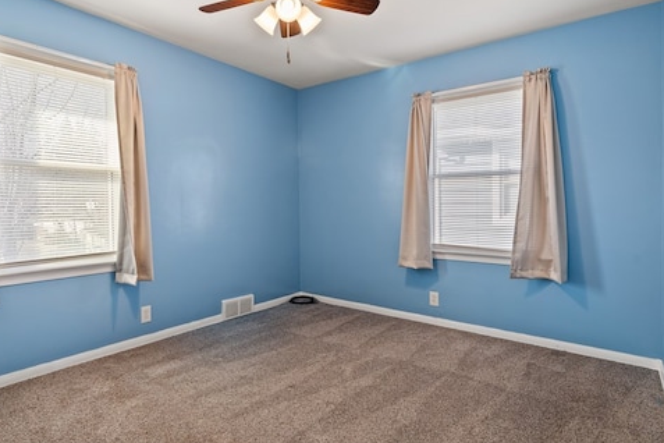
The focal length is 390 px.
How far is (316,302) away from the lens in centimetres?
471

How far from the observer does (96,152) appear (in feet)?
9.38

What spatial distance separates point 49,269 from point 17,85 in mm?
1294

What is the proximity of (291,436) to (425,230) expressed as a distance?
2426 millimetres

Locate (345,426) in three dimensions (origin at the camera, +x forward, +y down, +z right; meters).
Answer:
(2.20, 1.11, 0.06)

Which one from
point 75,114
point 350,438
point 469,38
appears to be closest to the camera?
point 350,438

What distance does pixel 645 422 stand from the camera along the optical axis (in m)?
2.39

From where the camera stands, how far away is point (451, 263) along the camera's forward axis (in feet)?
12.9

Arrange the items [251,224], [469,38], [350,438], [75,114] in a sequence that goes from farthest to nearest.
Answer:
[251,224] > [469,38] > [75,114] > [350,438]

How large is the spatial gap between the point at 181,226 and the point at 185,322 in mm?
910

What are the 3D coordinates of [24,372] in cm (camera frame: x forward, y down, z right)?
(249, 103, -210)

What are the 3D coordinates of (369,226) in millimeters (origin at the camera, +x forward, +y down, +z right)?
(4431, 43, 399)

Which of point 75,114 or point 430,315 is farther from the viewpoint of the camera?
point 430,315

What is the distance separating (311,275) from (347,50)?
2.66 meters

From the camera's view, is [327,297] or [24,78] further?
[327,297]

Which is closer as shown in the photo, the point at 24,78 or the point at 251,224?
the point at 24,78

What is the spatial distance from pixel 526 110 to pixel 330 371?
2.64 metres

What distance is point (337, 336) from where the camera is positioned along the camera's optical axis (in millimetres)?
3618

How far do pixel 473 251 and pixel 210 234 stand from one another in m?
2.56

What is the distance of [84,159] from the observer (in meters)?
2.78

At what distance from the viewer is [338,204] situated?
4.63m

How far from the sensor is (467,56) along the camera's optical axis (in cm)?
375

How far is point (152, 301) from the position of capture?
3302 millimetres
